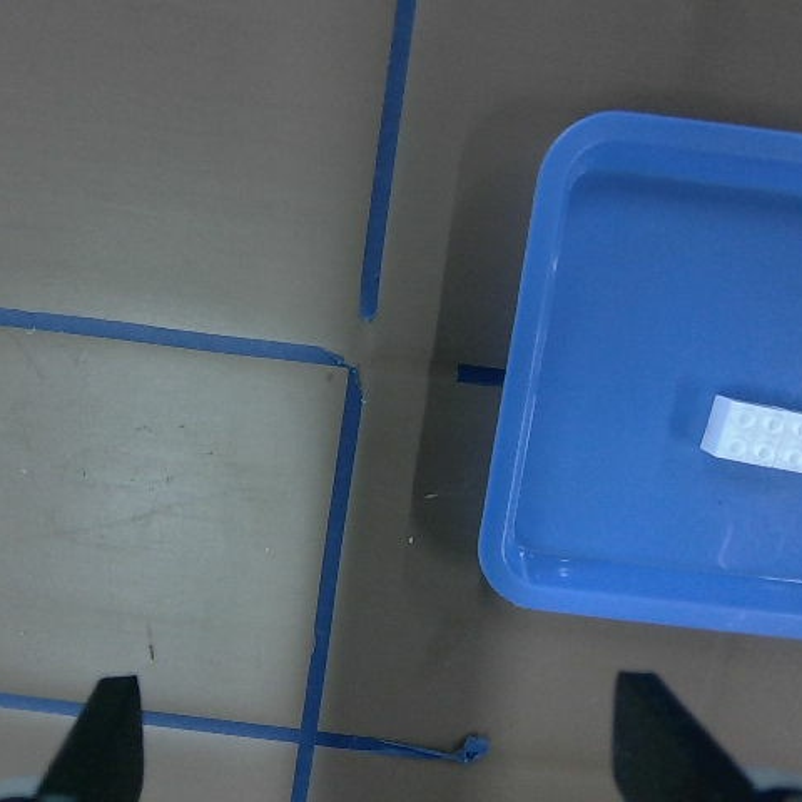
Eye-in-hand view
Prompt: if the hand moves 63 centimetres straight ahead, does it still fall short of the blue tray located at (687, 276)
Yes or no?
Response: No

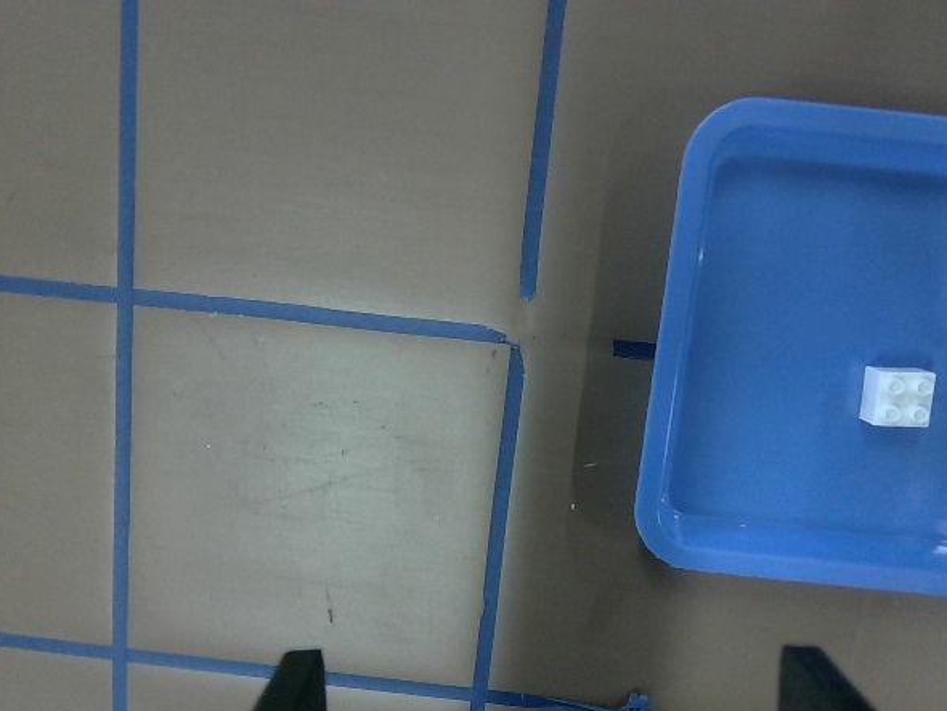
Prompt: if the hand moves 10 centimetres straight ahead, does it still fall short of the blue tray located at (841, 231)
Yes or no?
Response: Yes

